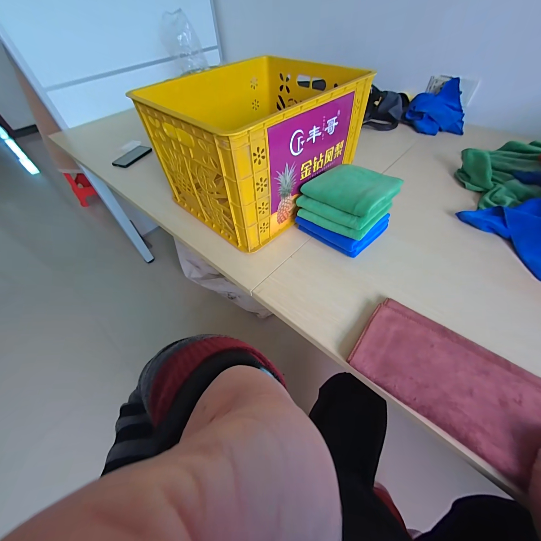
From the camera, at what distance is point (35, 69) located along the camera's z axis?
1.17 m

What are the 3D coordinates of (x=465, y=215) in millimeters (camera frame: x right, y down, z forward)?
(521, -146, 640)

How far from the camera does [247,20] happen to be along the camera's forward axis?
5.179ft

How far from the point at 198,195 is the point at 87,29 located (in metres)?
1.60

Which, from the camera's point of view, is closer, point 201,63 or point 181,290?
point 201,63

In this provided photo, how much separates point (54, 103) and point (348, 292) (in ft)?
5.82

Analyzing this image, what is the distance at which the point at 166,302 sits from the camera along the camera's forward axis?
195.1 cm

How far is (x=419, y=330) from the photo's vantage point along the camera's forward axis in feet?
1.43

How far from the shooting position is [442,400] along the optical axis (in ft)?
1.19

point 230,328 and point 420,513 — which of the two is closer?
point 420,513

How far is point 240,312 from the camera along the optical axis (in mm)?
1300

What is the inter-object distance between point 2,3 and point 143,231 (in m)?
1.19

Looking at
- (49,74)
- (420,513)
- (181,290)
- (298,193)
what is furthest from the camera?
(181,290)

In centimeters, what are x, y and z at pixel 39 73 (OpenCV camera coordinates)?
(-113.6, -96.5, 117.4)

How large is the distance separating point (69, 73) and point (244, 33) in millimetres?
1116

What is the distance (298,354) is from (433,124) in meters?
1.16

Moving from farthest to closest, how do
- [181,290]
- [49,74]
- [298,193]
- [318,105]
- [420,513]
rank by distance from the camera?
1. [181,290]
2. [49,74]
3. [420,513]
4. [298,193]
5. [318,105]

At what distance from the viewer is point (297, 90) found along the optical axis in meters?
0.75

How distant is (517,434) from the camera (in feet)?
1.10

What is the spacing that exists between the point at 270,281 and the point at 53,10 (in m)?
1.84

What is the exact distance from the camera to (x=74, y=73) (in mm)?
1342

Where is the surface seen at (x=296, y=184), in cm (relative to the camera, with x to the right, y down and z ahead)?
(6.3, -20.6, 57.5)

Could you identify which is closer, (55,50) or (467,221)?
(467,221)
